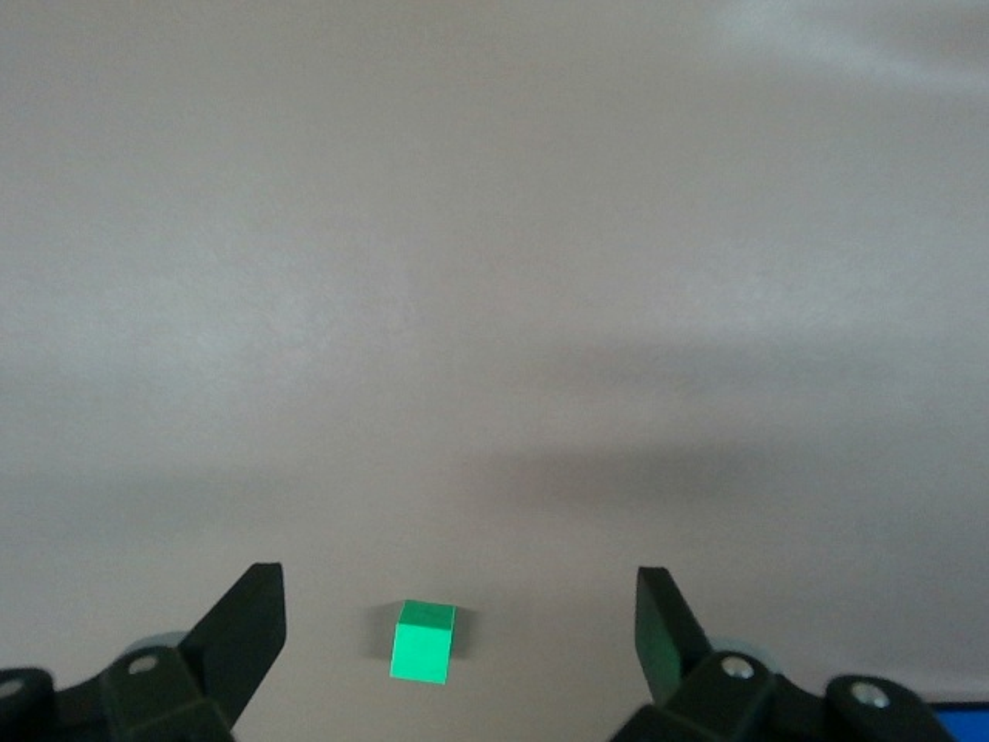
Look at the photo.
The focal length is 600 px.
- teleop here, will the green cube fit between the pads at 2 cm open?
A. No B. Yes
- A
